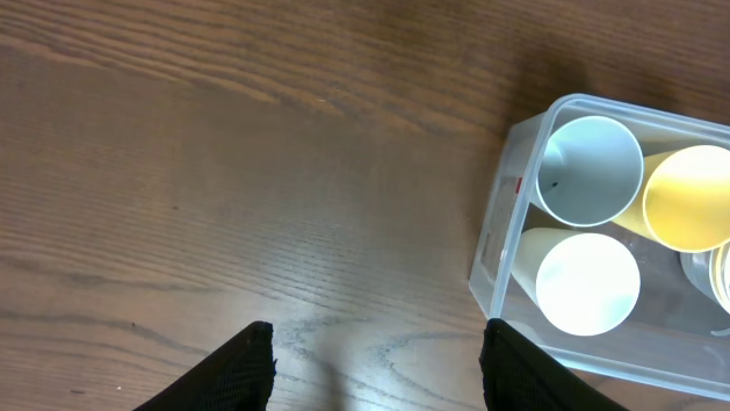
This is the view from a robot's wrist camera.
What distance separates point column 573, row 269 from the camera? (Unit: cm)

26.6

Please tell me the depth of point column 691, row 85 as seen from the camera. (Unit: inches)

13.4

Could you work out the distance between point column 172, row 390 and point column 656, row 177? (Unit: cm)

32.3

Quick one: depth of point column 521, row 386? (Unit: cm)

7.1

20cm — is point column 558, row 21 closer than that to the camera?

No.

